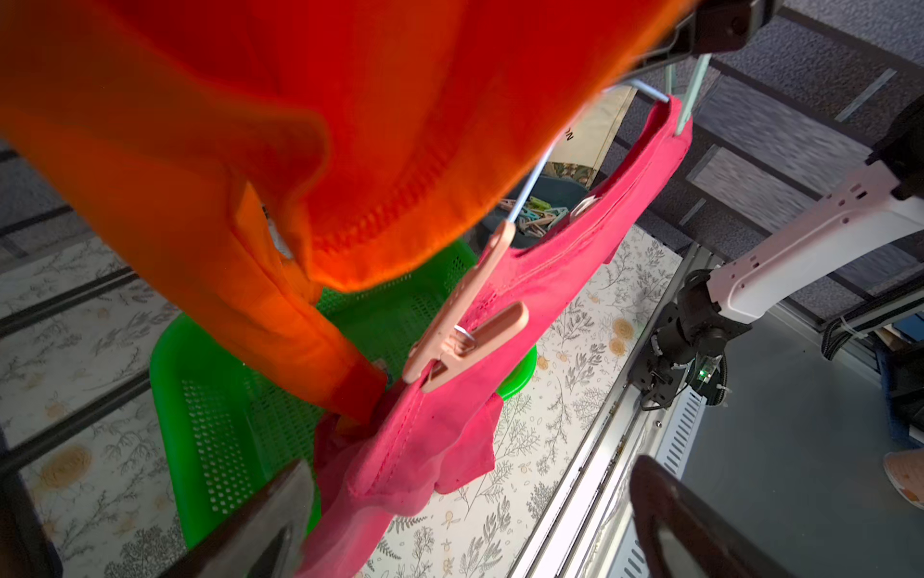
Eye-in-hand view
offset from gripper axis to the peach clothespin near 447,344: 0.8 centimeters left and 0.5 centimeters up.
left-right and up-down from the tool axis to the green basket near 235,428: 26.7 centimeters left and 21.7 centimeters down.
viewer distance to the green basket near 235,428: 37.4 centimeters.
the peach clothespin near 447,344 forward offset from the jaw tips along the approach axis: 5.2 centimeters.
